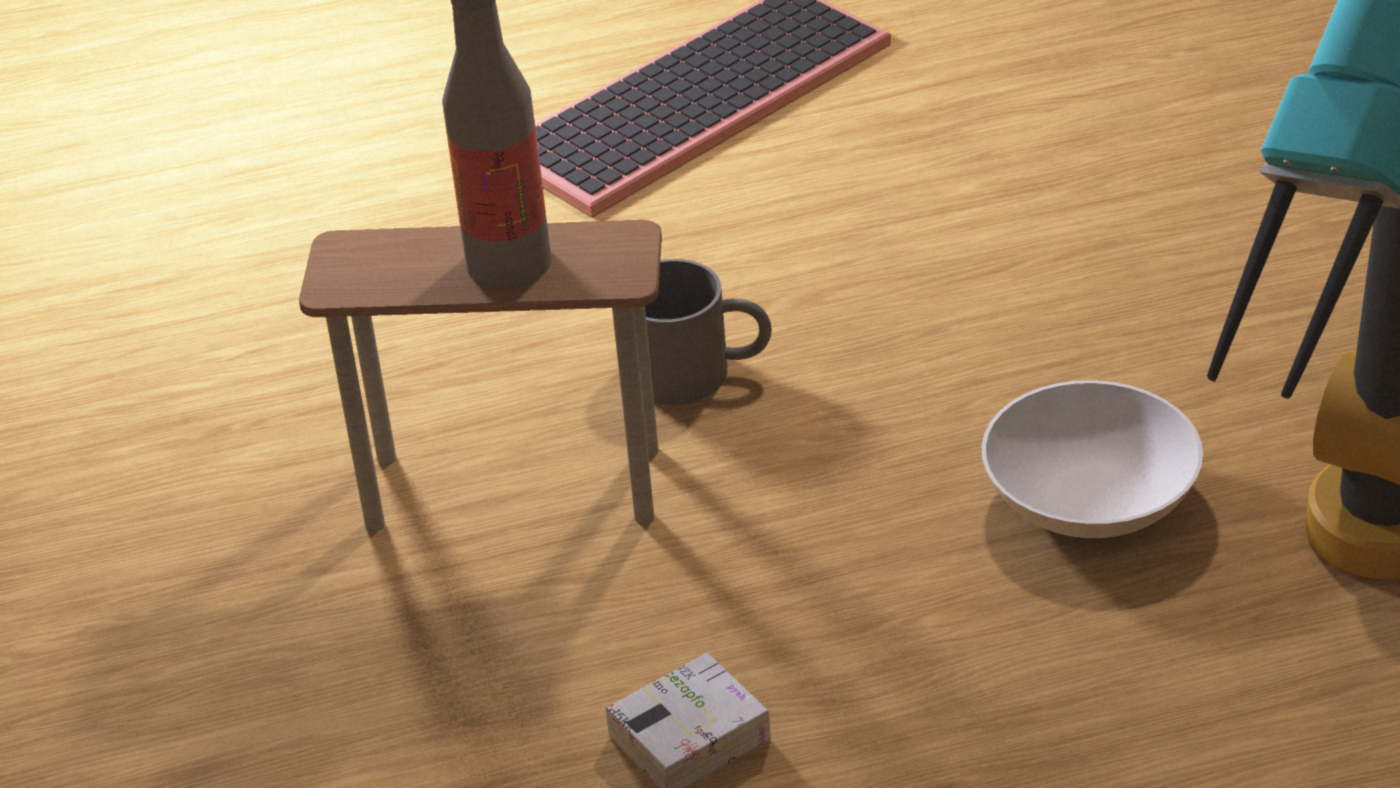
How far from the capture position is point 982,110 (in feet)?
8.006

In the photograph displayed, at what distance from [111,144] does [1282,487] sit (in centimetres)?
108.5

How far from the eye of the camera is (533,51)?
2561 millimetres

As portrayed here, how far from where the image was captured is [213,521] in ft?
6.850

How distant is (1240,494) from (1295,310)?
22.4cm

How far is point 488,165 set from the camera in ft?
6.146

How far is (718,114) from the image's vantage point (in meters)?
2.433

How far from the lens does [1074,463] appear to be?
206.9cm

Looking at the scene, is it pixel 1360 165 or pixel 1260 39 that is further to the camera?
pixel 1260 39

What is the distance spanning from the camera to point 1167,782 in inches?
71.96

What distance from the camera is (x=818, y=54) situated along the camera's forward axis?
2.495 meters

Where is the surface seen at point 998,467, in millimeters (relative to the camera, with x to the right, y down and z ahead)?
(217, 53, 2038)

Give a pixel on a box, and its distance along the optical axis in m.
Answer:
[688,723], 1.857 m

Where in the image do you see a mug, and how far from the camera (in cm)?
(694, 333), 211.9 cm

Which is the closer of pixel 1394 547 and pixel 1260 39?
pixel 1394 547

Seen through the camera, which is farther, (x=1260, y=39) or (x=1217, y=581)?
(x=1260, y=39)

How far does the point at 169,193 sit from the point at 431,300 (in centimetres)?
57.1

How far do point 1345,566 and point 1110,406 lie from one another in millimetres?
217

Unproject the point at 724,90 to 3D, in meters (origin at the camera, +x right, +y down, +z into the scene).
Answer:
(0.021, -0.266, 2.460)
